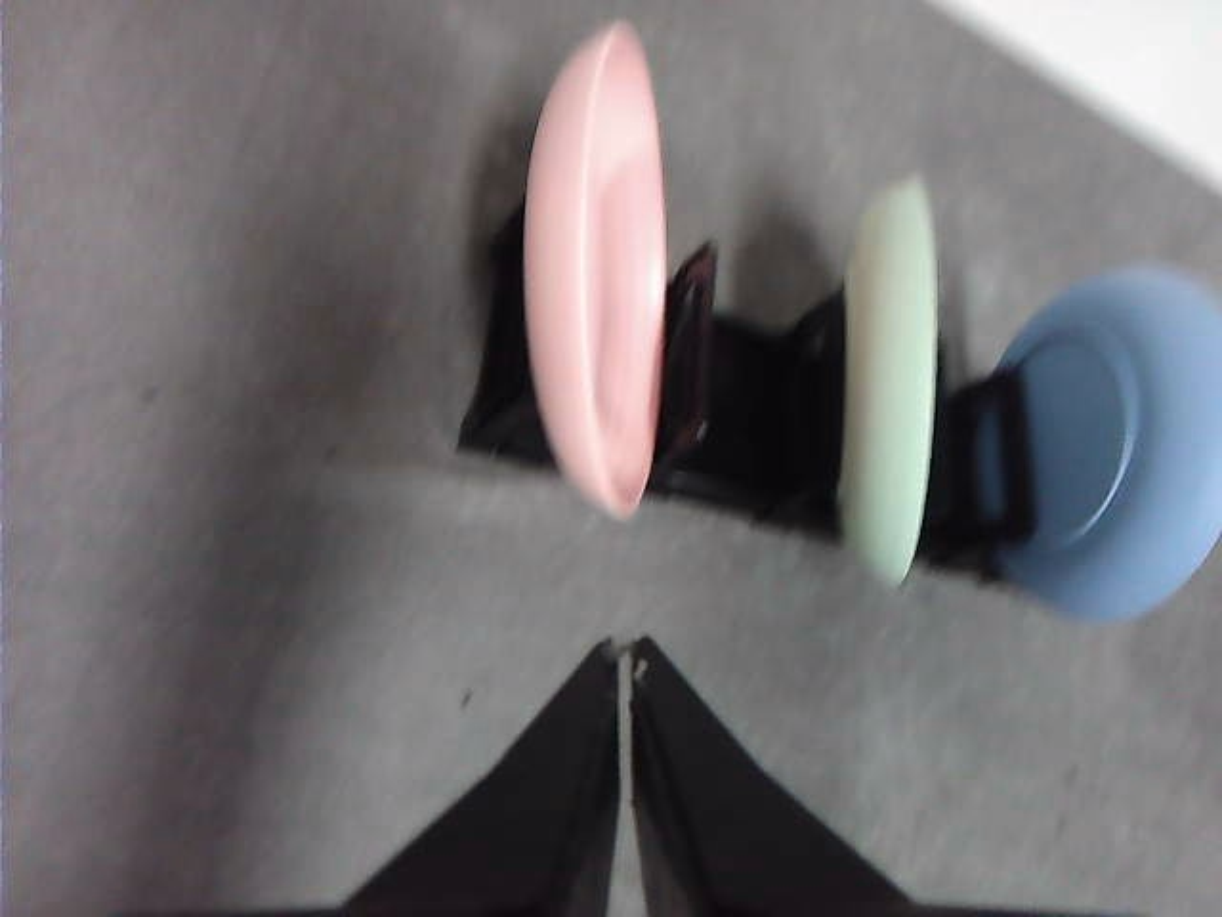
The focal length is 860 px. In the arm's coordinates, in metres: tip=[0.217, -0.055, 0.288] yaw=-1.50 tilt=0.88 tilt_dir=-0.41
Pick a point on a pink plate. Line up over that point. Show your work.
Pink plate: at (621, 256)
Going straight down, the gripper lands at: (300, 771)
Error right in the image ≈ 0.097 m
Error up in the image ≈ 0.220 m
Image right, in the arm's axes = (cos(yaw), sin(yaw)) = (cos(-1.50), sin(-1.50)) = (0.071, -0.997)
Image up, in the arm's axes = (-sin(yaw), cos(yaw)) = (0.997, 0.071)
Move = error right × image right + error up × image up = 0.097 × (0.071, -0.997) + 0.220 × (0.997, 0.071) = (0.226, -0.081) m
Goal = tip + move = (0.217, -0.055) + (0.226, -0.081) = (0.443, -0.136) m
Length of the move = √(0.226² + (-0.081)²) = 0.240 m
Lined up before the move (within 0.02 m)? 0.240 ≥ 0.02, so no
